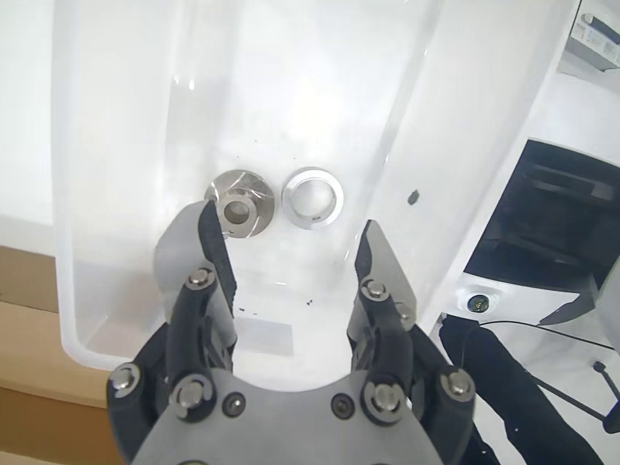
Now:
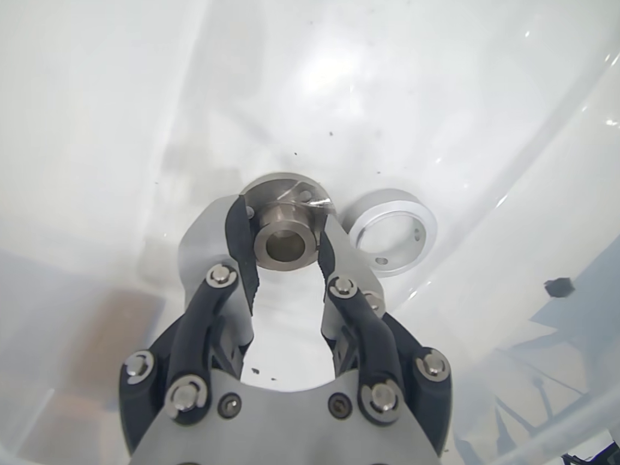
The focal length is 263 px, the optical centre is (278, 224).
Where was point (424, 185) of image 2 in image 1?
[327, 160]
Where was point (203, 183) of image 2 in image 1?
[186, 186]
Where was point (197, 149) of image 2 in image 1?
[178, 165]
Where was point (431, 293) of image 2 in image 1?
hidden
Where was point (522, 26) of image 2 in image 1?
[351, 49]
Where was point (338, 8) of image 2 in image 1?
[237, 73]
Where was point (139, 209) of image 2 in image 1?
[150, 210]
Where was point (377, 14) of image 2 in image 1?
[259, 70]
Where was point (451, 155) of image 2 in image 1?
[337, 137]
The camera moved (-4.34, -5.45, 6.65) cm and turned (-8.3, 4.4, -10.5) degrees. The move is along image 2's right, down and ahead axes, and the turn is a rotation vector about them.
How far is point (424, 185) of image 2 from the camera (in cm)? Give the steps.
Same point in image 1: (327, 160)
Lens distortion: small
With the camera's turn undone = (327, 160) rotated by (8.3, -4.4, 10.5) degrees = (323, 128)
Disparity in x = 323 − 424 = -101 px
Pixels from centre = 323 − 278 = 45 px
Depth = (focal length × move right − pixels from centre × move ahead) / disparity = (263 × (-4.34) − 45 × 6.65) / (-101) = (-1141.42 − 299.25) / (-101) = -1440.67 / (-101) = 14.3 cm
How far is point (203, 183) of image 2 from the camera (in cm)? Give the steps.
Same point in image 1: (186, 186)
Lens distortion: small
With the camera's turn undone = (186, 186) rotated by (8.3, -4.4, 10.5) degrees = (172, 125)
Disparity in y = 125 − 183 = -58 px
Pixels from centre = 125 − 224 = -99 px
Depth = (focal length × move down − pixels from centre × move ahead) / disparity = (263 × (-5.45) − (-99) × 6.65) / (-58) = (-1433.35 − (-658.35)) / (-58) = -775 / (-58) = 13.4 cm
